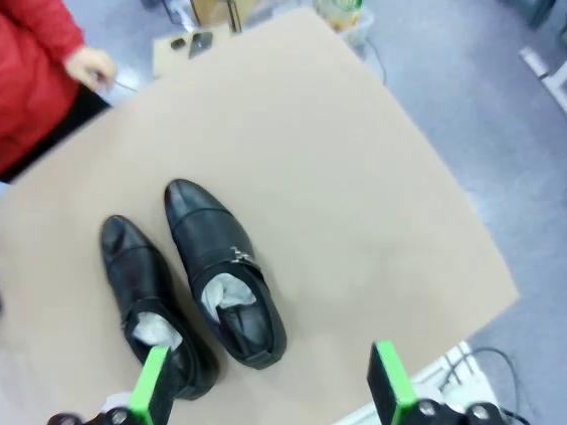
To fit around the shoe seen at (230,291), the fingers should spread 3.1 in.
